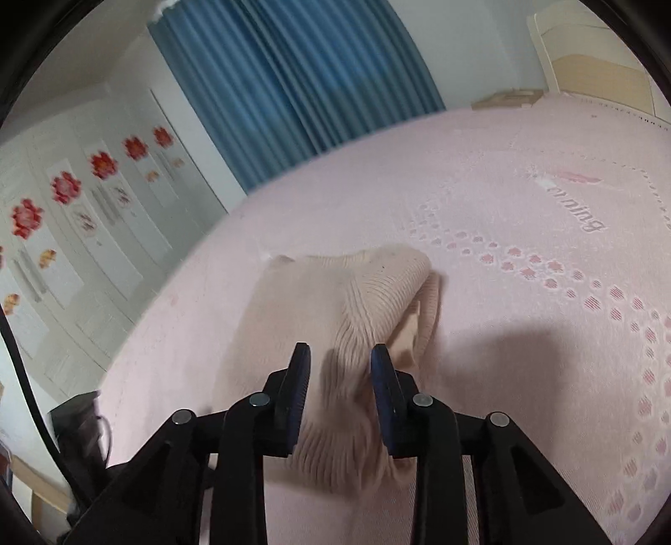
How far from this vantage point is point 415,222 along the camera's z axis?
0.348 m

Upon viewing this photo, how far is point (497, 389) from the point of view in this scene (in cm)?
14.1

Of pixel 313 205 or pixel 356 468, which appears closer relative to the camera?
pixel 356 468

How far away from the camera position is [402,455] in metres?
0.067

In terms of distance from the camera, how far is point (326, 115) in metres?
1.677

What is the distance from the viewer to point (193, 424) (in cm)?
6.5

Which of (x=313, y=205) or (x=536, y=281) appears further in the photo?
(x=313, y=205)

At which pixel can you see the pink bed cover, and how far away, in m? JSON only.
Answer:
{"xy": [545, 336], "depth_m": 0.146}

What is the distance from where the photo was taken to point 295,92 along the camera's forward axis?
1.567 m

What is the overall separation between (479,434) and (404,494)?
9.1cm

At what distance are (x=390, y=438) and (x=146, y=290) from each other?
193.7cm

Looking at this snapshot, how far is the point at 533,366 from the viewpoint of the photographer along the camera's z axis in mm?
137

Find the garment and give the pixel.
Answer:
[336,285]

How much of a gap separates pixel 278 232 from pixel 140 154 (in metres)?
2.007

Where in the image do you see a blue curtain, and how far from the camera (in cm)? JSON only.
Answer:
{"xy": [294, 84], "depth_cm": 150.2}

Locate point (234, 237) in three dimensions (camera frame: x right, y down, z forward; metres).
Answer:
(-0.353, -0.156, 0.810)

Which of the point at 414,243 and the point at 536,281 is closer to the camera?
the point at 536,281

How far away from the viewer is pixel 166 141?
175.6cm

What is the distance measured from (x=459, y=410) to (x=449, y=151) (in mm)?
584

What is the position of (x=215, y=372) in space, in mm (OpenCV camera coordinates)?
(-161, 115, 294)
